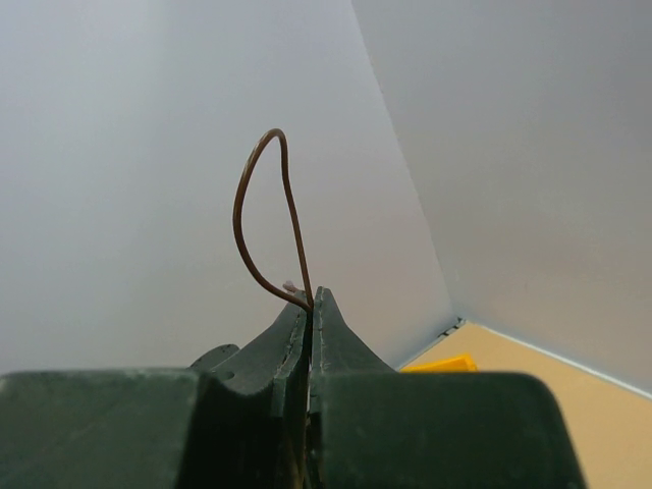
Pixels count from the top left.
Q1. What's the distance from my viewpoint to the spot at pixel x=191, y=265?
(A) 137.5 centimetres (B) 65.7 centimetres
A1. B

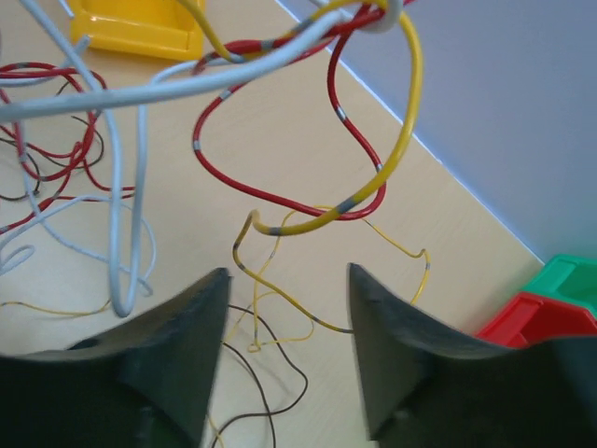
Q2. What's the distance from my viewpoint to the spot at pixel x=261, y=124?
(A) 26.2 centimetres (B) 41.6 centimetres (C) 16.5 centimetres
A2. B

